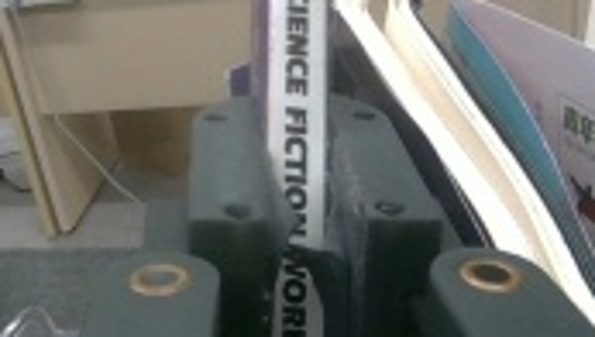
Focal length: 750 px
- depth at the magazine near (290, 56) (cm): 9.1
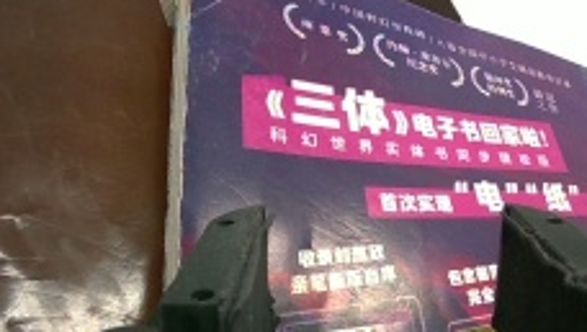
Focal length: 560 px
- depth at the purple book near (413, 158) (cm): 17.2
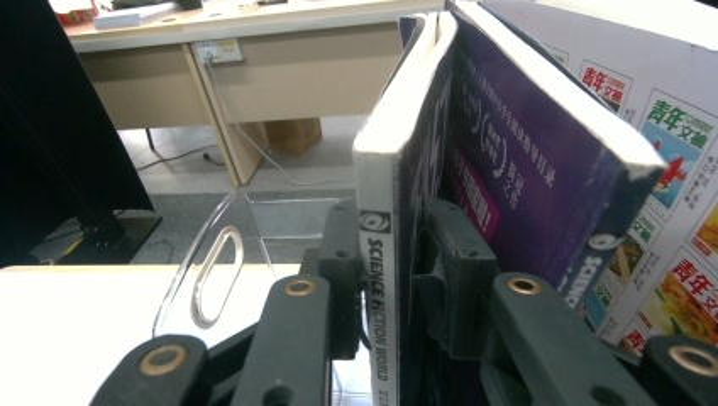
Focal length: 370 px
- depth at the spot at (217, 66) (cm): 143.1
